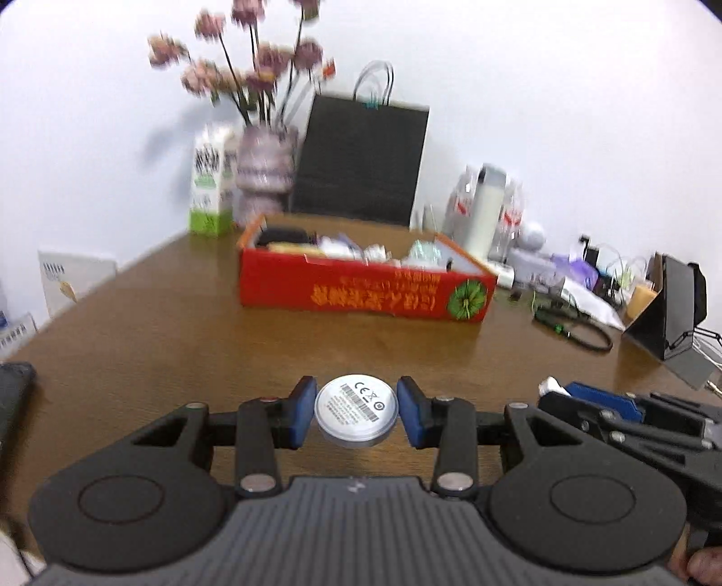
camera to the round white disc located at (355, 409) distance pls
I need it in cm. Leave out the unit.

12.8

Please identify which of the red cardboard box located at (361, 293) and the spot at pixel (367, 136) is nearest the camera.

red cardboard box located at (361, 293)

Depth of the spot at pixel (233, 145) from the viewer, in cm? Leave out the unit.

60.4

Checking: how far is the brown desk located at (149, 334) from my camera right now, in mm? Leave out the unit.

296

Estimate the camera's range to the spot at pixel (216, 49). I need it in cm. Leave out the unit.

61.8

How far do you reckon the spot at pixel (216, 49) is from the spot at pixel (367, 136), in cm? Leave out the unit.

47.9

